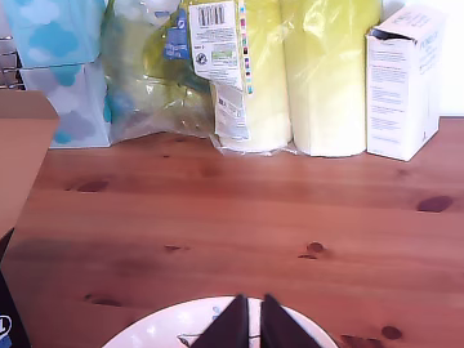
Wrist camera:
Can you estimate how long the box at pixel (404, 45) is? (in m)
0.175
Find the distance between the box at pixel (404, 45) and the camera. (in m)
0.624
